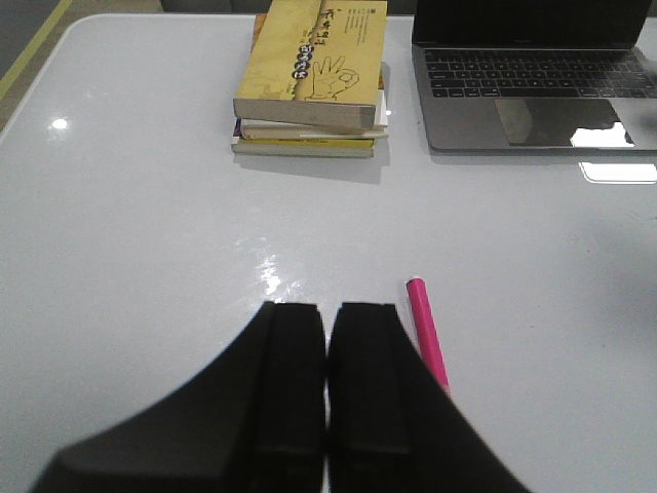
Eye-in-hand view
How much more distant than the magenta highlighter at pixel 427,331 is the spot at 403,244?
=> ~0.074m.
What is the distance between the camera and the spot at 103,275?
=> ~0.445m.
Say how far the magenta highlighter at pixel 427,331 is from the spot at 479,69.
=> ~0.387m.
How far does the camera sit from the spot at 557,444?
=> ~0.357m.
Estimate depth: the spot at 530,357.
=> ~0.399m.
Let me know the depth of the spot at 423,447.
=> ~0.071m.
